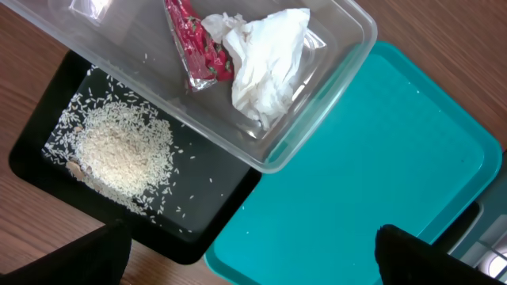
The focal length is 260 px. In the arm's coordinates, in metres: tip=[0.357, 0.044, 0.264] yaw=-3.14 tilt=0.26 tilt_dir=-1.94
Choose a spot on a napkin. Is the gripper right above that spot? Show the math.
Napkin: at (265, 67)
Going straight down, the gripper lands at: (234, 127)
Gap right in the picture ≈ 0.036 m
Gap up in the picture ≈ 0.077 m
Picture right, in the arm's axes = (cos(yaw), sin(yaw)) = (cos(-3.14), sin(-3.14)) = (-1.000, -0.002)
Picture up, in the arm's axes = (-sin(yaw), cos(yaw)) = (0.002, -1.000)
Move = gap right · picture right + gap up · picture up = 0.036 · (-1.000, -0.002) + 0.077 · (0.002, -1.000) = (-0.036, -0.077) m
New position = tip + move = (0.357, 0.044) + (-0.036, -0.077) = (0.321, -0.033) m
Distance to move = √((-0.036)² + (-0.077)²) = 0.085 m
Lined up (within 0.02 m)? 0.085 ≥ 0.02, so no
